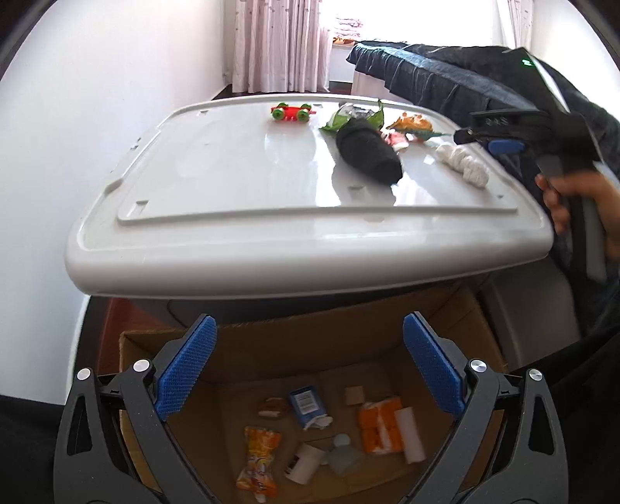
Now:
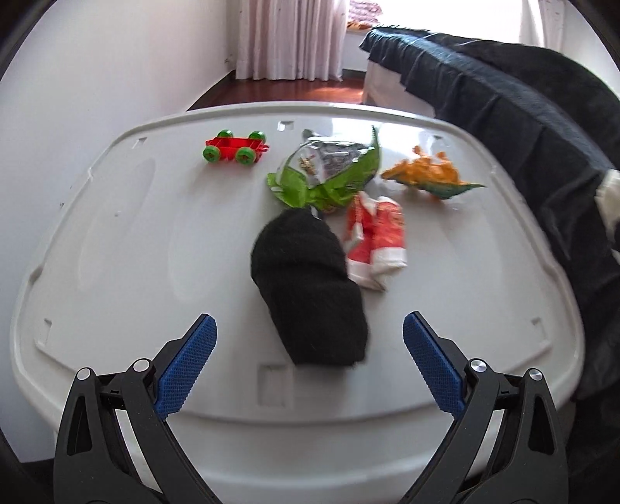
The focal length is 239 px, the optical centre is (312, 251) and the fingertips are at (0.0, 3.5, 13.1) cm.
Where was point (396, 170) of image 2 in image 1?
[394, 124]
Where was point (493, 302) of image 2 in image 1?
[466, 185]
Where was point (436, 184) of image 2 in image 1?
[418, 129]
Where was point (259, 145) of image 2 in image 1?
[310, 110]
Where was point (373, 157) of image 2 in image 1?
[382, 115]
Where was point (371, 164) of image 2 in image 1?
[381, 116]
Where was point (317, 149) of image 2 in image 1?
[352, 108]
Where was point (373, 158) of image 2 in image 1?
[382, 114]
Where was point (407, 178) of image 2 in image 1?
[401, 126]
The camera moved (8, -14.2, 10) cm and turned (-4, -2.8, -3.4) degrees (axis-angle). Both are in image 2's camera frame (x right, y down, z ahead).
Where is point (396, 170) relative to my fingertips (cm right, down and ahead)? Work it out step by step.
Same point in image 1: (394, 124)
Lens distortion: too large to triangulate
Estimated depth ≈ 20.7 cm
Right of the camera ≈ 8.0 cm
Down from the camera ≈ -7.6 cm
Offset = (right, down, depth) − fingertips = (8.0, -7.6, 20.7) − (0.0, 3.5, 13.1) = (8.0, -11.1, 7.6) cm
If I closed now, would that point be between the fingertips? no
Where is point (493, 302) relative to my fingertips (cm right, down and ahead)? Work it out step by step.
Same point in image 1: (466, 185)
Lens distortion: too large to triangulate
Estimated depth ≈ 15.0 cm
Right of the camera ≈ 14.7 cm
Down from the camera ≈ 4.2 cm
Offset = (right, down, depth) − fingertips = (14.7, 4.2, 15.0) − (0.0, 3.5, 13.1) = (14.7, 0.7, 1.9) cm
If I closed now, would that point be between the fingertips? no
